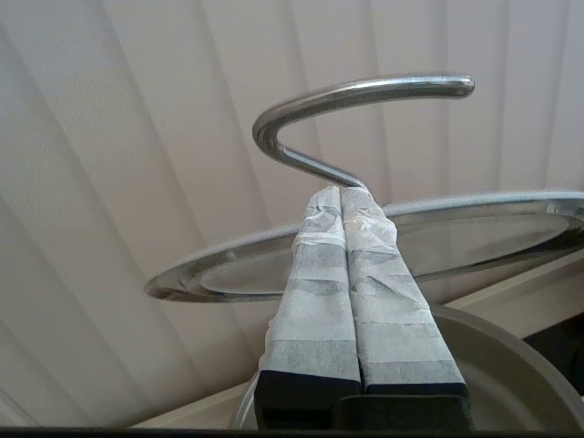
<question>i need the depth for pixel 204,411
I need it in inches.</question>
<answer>20 inches.</answer>
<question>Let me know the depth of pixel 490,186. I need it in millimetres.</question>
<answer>486 millimetres.</answer>
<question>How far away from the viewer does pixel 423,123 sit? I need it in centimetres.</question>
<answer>42 centimetres.</answer>
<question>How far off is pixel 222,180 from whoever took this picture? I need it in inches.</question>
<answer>15 inches.</answer>
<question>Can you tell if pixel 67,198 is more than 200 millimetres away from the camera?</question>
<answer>Yes.</answer>
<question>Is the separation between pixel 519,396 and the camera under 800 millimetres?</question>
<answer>Yes.</answer>
